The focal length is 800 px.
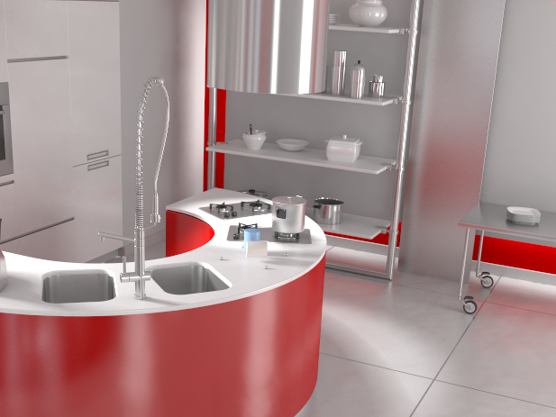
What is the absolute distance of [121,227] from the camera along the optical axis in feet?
21.6

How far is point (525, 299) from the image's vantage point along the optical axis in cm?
611

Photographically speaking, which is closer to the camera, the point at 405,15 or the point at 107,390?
the point at 107,390

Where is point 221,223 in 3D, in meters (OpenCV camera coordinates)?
(-0.32, 0.09, 4.56)

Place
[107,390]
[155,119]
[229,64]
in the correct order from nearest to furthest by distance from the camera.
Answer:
[107,390], [229,64], [155,119]

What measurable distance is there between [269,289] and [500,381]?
6.20 ft

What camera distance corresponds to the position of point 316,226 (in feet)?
15.1

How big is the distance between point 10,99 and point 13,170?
0.47 meters

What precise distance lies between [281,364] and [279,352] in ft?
0.23

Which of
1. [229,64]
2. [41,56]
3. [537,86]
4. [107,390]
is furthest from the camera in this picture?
[537,86]

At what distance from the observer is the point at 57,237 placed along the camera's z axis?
5.86 metres

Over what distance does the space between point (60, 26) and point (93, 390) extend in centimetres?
313

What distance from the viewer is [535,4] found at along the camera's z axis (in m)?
5.83

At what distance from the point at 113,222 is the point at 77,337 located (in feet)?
10.8

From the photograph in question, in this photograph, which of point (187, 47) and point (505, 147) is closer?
point (505, 147)

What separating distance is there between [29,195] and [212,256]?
2.10 metres

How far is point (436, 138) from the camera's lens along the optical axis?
627cm

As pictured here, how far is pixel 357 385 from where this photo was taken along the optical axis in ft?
15.0

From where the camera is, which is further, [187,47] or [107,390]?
[187,47]

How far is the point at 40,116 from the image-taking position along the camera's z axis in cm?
553

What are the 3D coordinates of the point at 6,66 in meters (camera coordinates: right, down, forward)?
(-1.73, -0.90, 5.19)

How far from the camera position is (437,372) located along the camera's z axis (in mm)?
4802

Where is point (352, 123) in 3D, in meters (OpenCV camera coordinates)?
(0.62, -0.69, 6.62)
